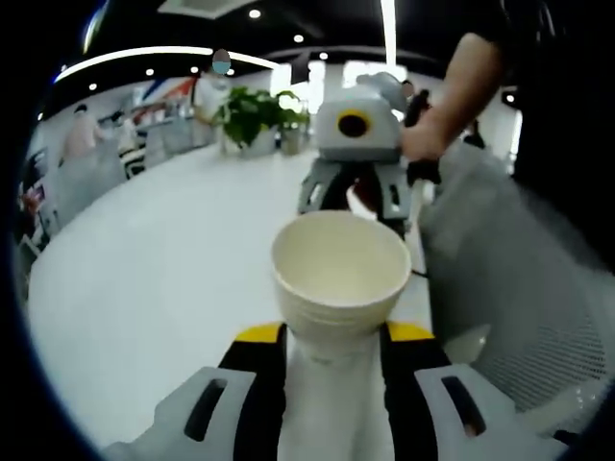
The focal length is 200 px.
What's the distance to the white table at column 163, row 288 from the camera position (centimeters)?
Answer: roughly 19.0 centimeters
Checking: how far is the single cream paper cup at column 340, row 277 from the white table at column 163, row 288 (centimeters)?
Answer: roughly 22.7 centimeters
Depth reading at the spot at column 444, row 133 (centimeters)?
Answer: roughly 22.1 centimeters
